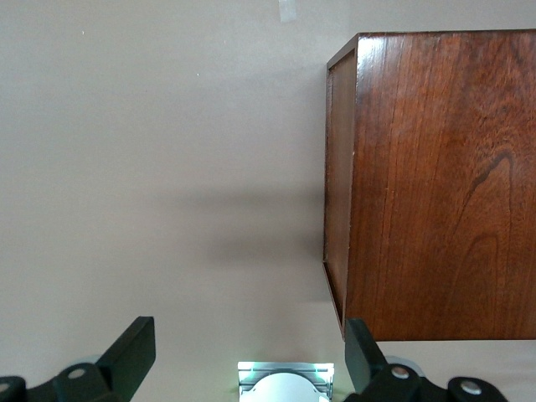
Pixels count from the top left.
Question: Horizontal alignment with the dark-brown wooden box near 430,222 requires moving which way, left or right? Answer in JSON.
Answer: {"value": "right"}

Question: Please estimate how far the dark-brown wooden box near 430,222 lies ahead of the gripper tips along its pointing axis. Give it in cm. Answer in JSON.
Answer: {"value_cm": 19.1}

